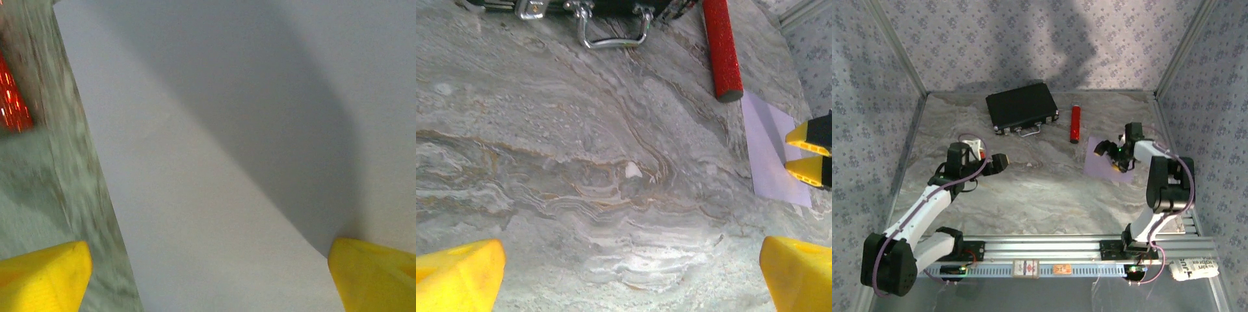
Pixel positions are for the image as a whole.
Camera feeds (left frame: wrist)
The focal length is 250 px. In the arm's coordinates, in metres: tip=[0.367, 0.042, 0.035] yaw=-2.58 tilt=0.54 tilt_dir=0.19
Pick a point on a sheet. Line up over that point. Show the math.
Sheet: pixel (227, 162)
Where the gripper would land: (235, 225)
Gap right in the picture: about -0.004 m
Gap up in the picture: about 0.028 m
Picture right, in the arm's axes = (cos(yaw), sin(yaw)) = (cos(-2.58), sin(-2.58)) = (-0.846, -0.533)
Picture up, in the arm's axes = (-sin(yaw), cos(yaw)) = (0.533, -0.846)
Move = gap right * picture right + gap up * picture up = -0.004 * (-0.846, -0.533) + 0.028 * (0.533, -0.846) = (0.018, -0.022) m
Goal = tip + move = (0.367, 0.042) + (0.018, -0.022) = (0.385, 0.020) m
Distance to move = sqrt(0.018^2 + (-0.022)^2) = 0.028 m
Lined up before the move (within 0.02 m)? 0.028 >= 0.02, so no
